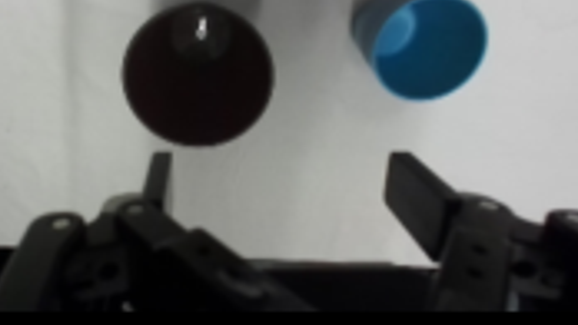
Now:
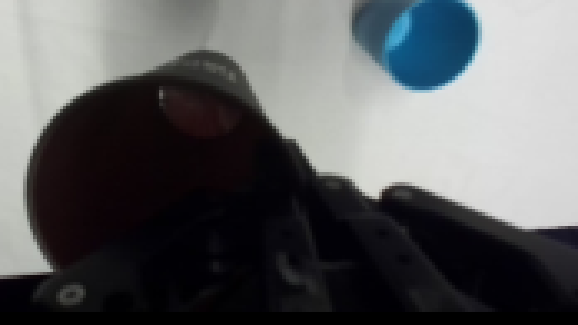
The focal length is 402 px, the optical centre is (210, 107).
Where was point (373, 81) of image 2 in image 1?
[368, 87]
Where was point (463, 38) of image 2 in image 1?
[467, 44]
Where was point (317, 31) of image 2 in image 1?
[310, 25]
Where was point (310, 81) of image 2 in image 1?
[298, 79]
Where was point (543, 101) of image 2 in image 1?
[559, 131]
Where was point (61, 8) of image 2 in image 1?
out of view
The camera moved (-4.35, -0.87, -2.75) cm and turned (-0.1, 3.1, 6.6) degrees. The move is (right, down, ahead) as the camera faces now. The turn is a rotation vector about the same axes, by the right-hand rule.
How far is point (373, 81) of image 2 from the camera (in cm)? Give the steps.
In image 1: (368, 87)
Lens distortion: small
Without the rotation = (368, 87) rotated by (0.1, -3.1, -6.6) degrees = (340, 70)
Shift in x = 340 − 373 = -33 px
Pixels from centre = 340 − 210 = 130 px
Depth = (focal length × move right − pixels from centre × move ahead) ÷ shift = (402 × (-4.35) − 130 × (-2.75)) ÷ (-33) = (-1748.7 − (-357.5)) ÷ (-33) = -1391.2 ÷ (-33) = 42.2 cm
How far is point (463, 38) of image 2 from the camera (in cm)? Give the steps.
In image 1: (467, 44)
Lens distortion: small
Without the rotation = (467, 44) rotated by (0.1, -3.1, -6.6) degrees = (429, 18)
Shift in x = 429 − 463 = -34 px
Pixels from centre = 429 − 210 = 219 px
Depth = (focal length × move right − pixels from centre × move ahead) ÷ shift = (402 × (-4.35) − 219 × (-2.75)) ÷ (-34) = (-1748.7 − (-602.25)) ÷ (-34) = -1146.45 ÷ (-34) = 33.7 cm
